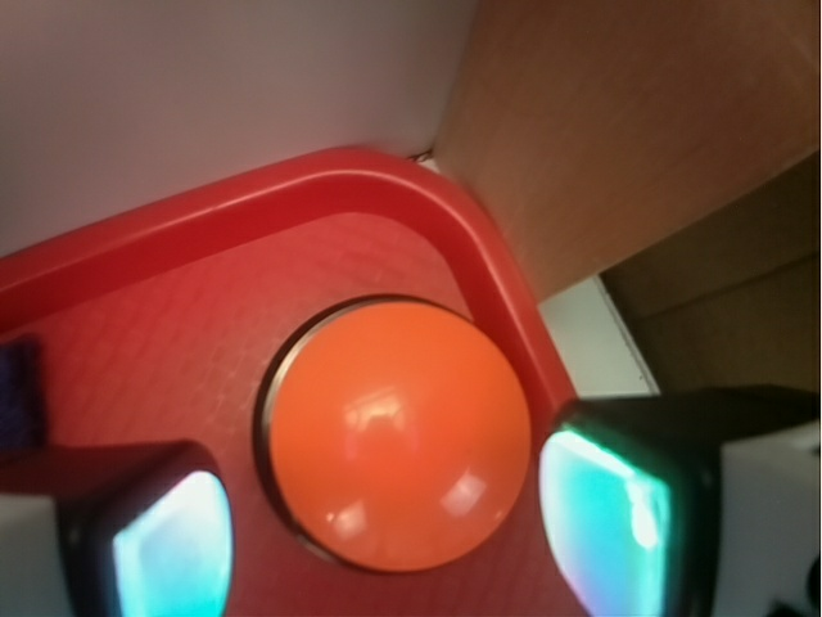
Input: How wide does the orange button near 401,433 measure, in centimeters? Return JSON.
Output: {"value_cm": 7}
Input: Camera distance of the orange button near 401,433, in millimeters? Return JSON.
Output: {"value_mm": 113}
